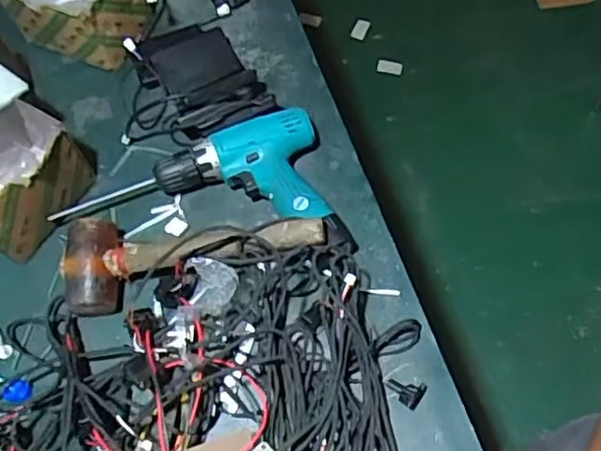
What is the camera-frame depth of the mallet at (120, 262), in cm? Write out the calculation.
Opposite edges: (65, 242), (327, 240)
True span parallel to the image plane ≈ 27.6 cm
Span in pixels = √((327 - 65)² + (242 - 240)²) = 262 px
Focal length ≈ 610 px
Distance from the camera = focal length · true span / span in pixels = 610 · 27.6 / 262 = 64.3 cm
